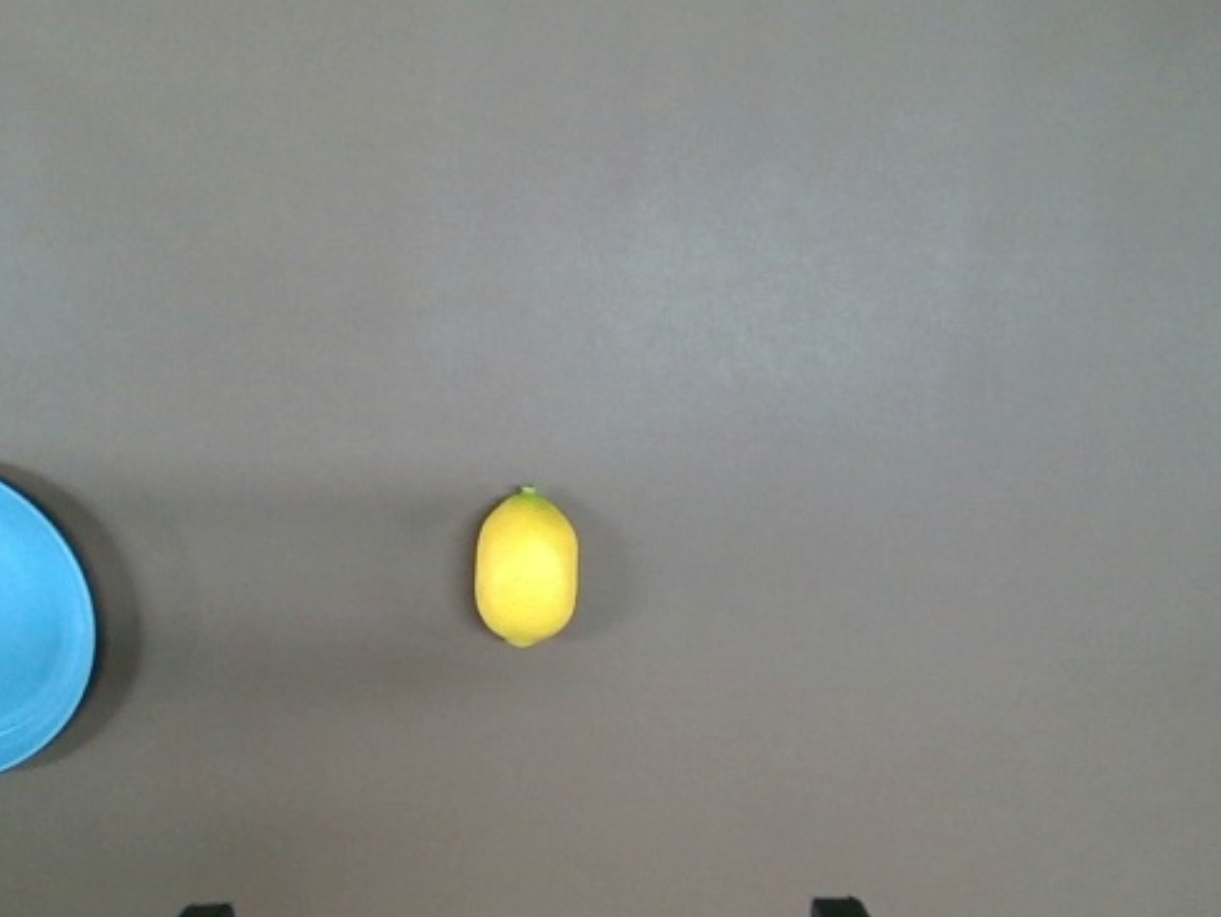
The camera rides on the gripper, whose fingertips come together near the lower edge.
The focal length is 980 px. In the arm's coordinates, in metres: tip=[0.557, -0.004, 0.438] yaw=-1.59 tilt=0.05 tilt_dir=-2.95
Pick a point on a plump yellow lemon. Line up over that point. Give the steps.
Plump yellow lemon: pixel (526, 561)
Where the gripper would land: (557, 552)
Gap right in the picture ~ -0.017 m
Gap up in the picture ~ -0.004 m
Picture right, in the arm's axes = (cos(yaw), sin(yaw)) = (cos(-1.59), sin(-1.59)) = (-0.019, -1.000)
Picture up, in the arm's axes = (-sin(yaw), cos(yaw)) = (1.000, -0.019)
Move = gap right * picture right + gap up * picture up = -0.017 * (-0.019, -1.000) + (-0.004) * (1.000, -0.019) = (-0.004, 0.017) m
New position = tip + move = (0.557, -0.004) + (-0.004, 0.017) = (0.553, 0.013) m
Length of the move = sqrt((-0.004)**2 + 0.017**2) = 0.017 m
Already lined up (within 0.02 m)? 0.017 < 0.02, so yes
